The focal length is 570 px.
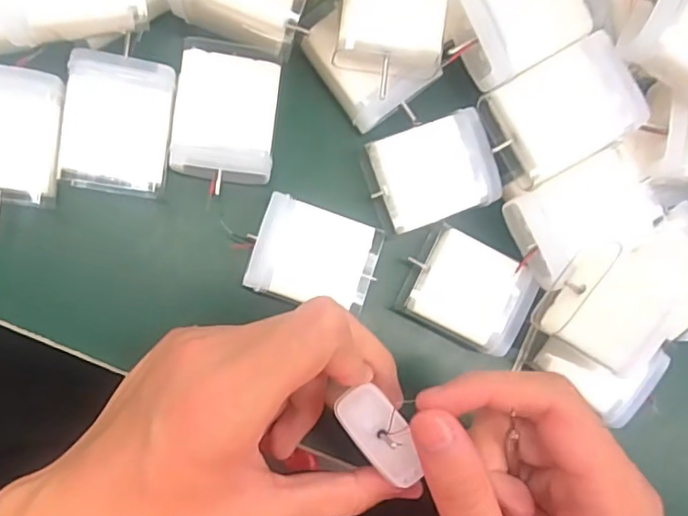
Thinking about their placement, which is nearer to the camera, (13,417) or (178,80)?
(178,80)

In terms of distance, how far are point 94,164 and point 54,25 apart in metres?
0.05

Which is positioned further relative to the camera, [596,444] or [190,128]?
[190,128]

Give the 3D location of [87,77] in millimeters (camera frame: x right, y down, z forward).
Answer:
(-102, -70, 229)

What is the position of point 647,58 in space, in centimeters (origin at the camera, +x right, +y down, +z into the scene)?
(11.3, -7.3, 24.3)

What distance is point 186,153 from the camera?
0.24 m

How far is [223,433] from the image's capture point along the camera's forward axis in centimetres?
17.2

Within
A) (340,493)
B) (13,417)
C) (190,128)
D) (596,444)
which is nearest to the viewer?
(596,444)

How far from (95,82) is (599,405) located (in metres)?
0.25

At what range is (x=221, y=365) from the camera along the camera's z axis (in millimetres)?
178

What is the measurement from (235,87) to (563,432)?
180mm

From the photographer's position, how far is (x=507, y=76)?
0.811 feet

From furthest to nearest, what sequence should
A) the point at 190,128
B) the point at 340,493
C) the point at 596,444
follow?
1. the point at 190,128
2. the point at 340,493
3. the point at 596,444

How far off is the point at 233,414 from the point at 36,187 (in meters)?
0.13

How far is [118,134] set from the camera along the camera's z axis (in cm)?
23.2

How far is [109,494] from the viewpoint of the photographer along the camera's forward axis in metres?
0.19

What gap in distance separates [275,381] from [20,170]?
5.46 inches

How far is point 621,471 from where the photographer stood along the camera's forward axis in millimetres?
189

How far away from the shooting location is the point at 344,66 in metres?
0.25

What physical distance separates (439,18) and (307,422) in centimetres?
16.8

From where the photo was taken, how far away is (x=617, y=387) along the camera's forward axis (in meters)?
0.26

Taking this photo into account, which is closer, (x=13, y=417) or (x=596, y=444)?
(x=596, y=444)

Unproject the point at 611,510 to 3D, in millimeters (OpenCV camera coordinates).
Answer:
(85, 82, 185)
